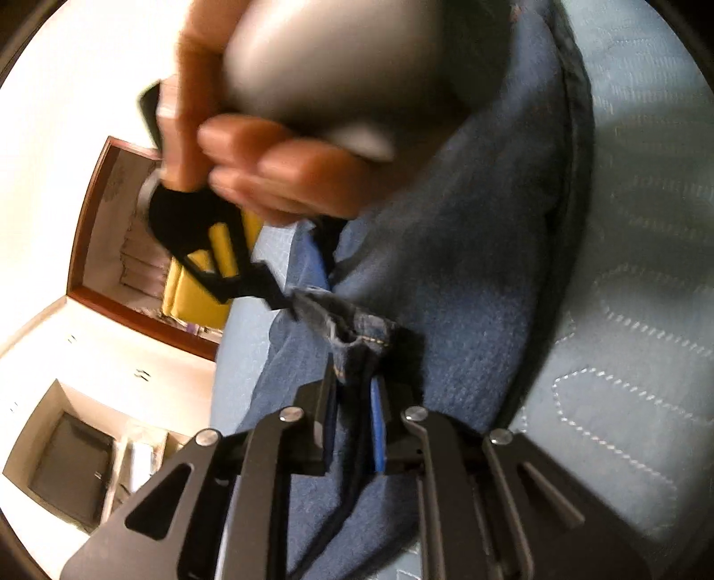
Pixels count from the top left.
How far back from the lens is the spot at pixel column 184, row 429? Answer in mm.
around 1548 mm

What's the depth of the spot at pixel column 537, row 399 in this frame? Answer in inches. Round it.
around 3 in

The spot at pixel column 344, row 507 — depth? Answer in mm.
around 107 mm

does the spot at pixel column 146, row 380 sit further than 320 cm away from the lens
nope

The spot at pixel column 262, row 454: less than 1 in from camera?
nope

